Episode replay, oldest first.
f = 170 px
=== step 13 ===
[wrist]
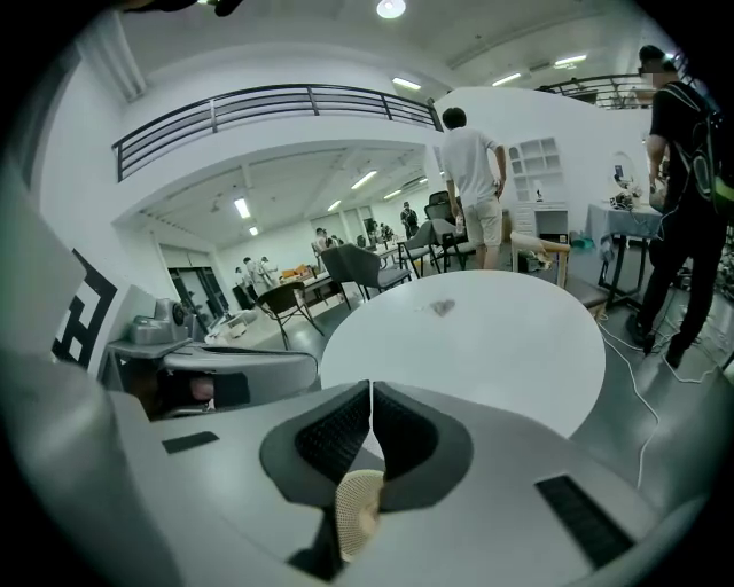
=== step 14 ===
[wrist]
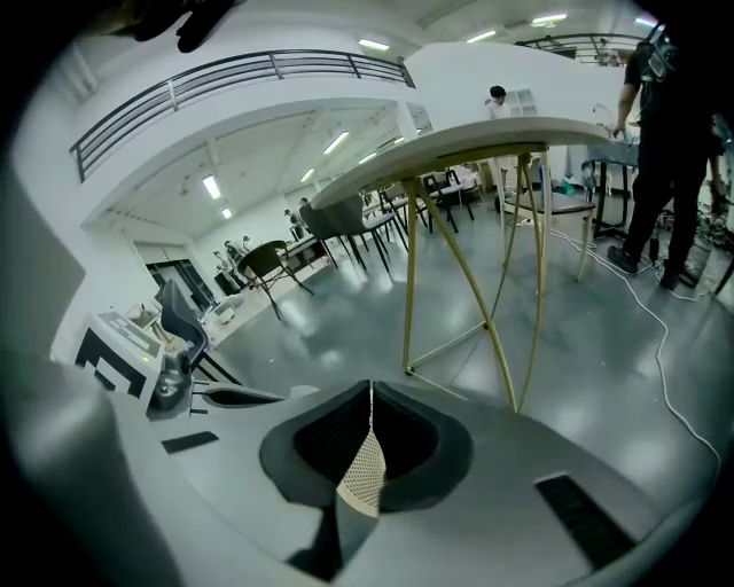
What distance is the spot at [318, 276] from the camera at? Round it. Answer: Around 2.3 m.
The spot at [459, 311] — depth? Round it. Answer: Around 0.9 m.
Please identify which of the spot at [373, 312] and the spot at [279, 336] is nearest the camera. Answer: The spot at [373, 312].
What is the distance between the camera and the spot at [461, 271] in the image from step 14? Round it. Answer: Around 1.1 m.
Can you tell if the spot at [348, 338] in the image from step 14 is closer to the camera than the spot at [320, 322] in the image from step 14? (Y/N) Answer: Y.
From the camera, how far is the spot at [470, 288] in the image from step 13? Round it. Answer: Around 0.4 m.
